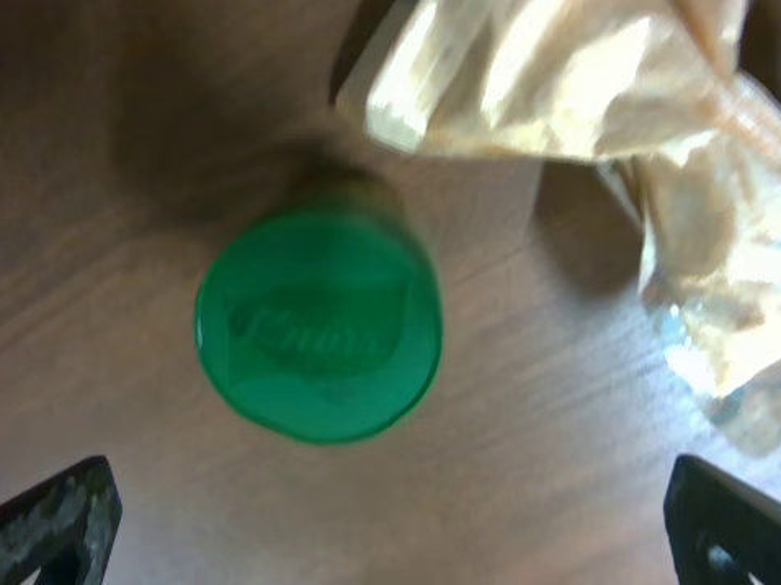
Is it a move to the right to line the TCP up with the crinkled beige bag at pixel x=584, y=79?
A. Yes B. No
A
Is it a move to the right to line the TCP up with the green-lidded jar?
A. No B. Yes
A
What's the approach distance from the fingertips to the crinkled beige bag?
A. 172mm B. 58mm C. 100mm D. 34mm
C
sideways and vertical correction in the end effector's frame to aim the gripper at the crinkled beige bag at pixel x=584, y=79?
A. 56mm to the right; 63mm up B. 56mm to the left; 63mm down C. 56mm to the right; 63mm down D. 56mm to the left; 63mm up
A
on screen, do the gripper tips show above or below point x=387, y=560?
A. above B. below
A
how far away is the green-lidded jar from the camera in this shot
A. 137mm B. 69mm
A
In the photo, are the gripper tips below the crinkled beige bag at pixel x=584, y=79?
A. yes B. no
A
